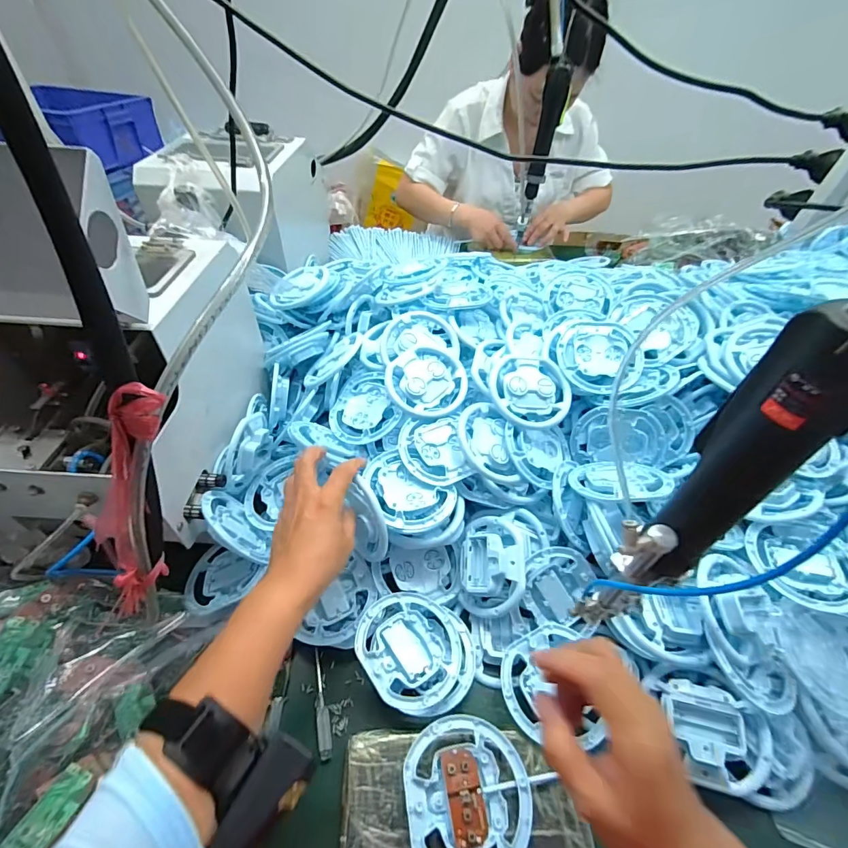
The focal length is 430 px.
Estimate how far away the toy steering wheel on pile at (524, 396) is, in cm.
53.9
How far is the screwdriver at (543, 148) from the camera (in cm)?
83.3
